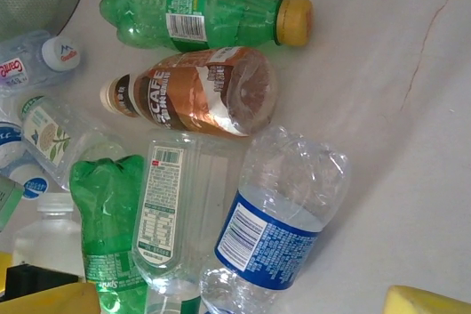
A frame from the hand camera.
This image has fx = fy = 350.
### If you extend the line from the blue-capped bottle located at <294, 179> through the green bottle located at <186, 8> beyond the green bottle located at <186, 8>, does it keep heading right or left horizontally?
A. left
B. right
A.

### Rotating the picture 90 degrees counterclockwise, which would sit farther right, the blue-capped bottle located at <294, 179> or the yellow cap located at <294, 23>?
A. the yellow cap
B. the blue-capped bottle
B.

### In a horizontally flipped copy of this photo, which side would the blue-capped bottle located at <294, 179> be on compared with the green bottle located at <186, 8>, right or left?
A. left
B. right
A.

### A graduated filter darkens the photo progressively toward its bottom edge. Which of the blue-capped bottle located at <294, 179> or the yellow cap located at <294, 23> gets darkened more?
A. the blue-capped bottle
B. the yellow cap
A.

